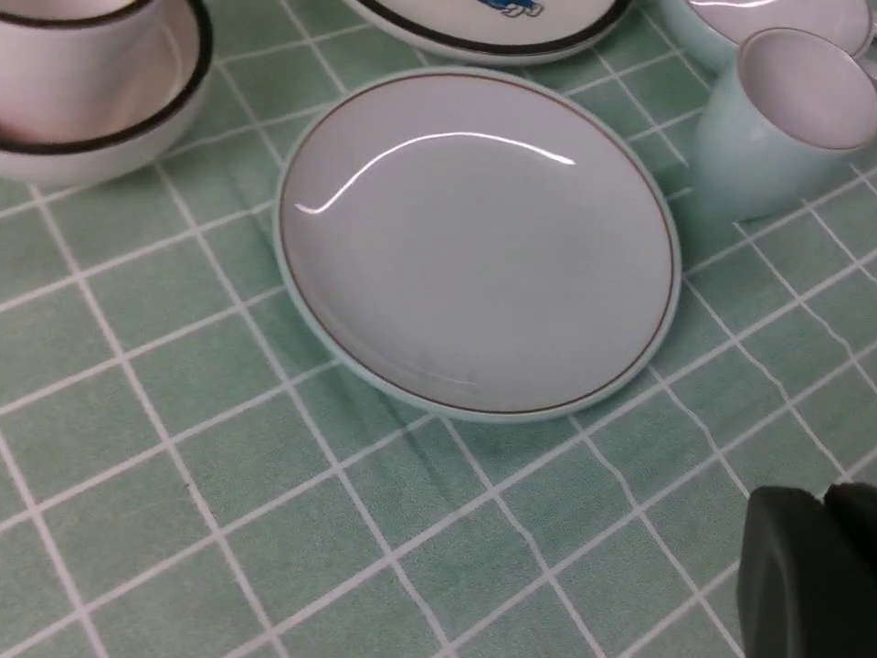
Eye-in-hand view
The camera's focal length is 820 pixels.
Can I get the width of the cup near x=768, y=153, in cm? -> 6.4 centimetres, roughly.
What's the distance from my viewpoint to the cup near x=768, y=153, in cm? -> It's roughly 36.0 centimetres from the lens.
